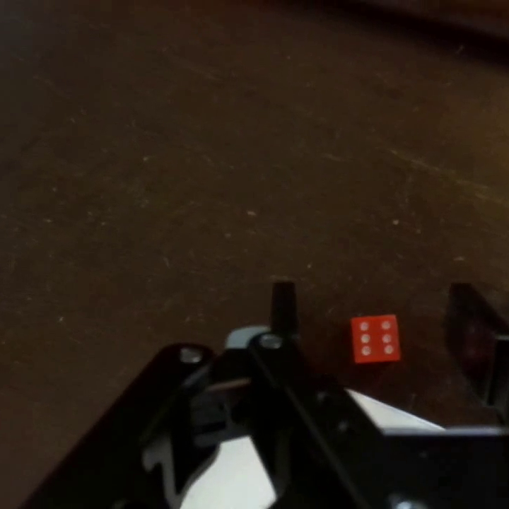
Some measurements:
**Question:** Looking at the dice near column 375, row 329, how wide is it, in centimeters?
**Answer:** 1.5 cm.

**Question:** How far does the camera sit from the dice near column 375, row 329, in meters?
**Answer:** 0.171 m.

